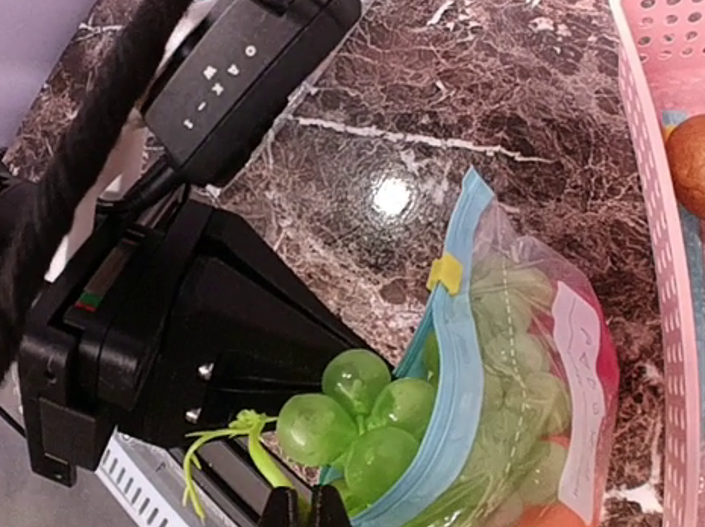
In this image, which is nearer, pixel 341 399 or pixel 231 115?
pixel 231 115

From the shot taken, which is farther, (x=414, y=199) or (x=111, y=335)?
(x=414, y=199)

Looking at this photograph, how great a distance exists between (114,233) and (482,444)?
0.107 m

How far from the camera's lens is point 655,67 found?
256 mm

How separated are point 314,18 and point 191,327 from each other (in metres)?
0.078

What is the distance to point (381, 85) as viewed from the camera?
0.338 meters

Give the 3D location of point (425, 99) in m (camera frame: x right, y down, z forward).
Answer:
(0.048, -0.106, 0.324)

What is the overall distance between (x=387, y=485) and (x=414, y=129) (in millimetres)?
257

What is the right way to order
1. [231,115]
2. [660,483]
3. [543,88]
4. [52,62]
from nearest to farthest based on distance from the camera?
[231,115], [660,483], [543,88], [52,62]

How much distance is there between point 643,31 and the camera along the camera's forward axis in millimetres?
229

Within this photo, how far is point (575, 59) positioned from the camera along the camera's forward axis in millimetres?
291

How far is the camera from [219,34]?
0.087m

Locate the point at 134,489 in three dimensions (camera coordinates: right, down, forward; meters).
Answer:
(-0.162, 0.175, 0.346)

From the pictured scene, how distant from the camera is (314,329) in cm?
14.5

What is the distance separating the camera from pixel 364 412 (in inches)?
4.83

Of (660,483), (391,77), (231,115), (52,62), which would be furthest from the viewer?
(52,62)

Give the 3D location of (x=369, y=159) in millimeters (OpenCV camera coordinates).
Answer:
(11, -67, 331)

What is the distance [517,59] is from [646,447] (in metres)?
0.242

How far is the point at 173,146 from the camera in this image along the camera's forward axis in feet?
0.323

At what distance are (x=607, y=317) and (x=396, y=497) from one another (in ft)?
0.668

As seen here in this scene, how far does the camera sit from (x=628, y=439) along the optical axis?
9.50 inches

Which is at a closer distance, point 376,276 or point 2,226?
point 2,226

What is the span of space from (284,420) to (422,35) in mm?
296
